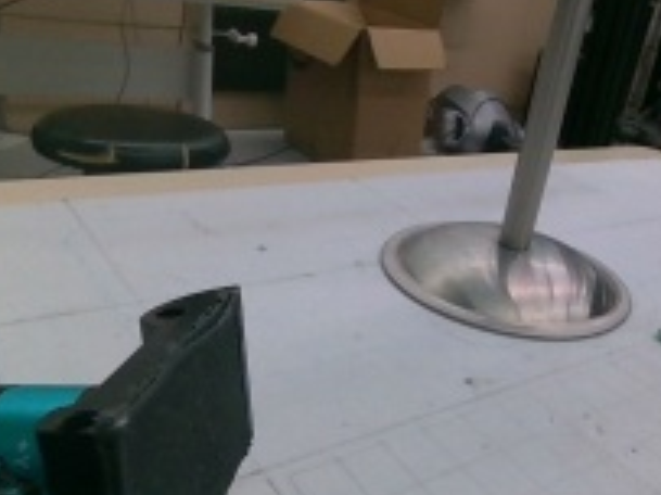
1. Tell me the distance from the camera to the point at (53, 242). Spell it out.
Forty centimetres
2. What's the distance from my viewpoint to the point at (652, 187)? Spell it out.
Sixty-two centimetres
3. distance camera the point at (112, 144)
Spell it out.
One hundred twenty-one centimetres
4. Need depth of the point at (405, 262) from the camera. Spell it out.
Forty-one centimetres
